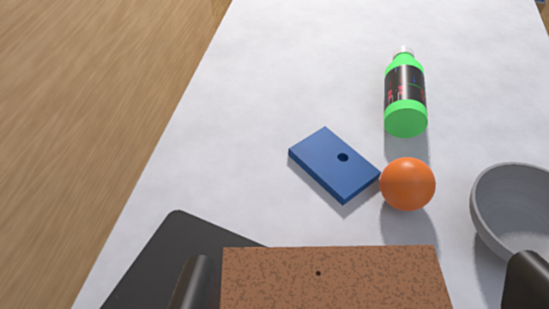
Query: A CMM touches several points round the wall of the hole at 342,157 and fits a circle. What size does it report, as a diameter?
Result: 1.3 cm
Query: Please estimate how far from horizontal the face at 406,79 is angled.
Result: 11°
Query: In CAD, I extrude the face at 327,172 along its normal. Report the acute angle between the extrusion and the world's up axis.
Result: 0°
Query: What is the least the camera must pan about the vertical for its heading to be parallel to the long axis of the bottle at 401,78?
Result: 9°
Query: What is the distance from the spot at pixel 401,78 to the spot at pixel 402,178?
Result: 16.1 cm
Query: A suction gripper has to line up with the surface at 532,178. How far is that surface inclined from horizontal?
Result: 70°
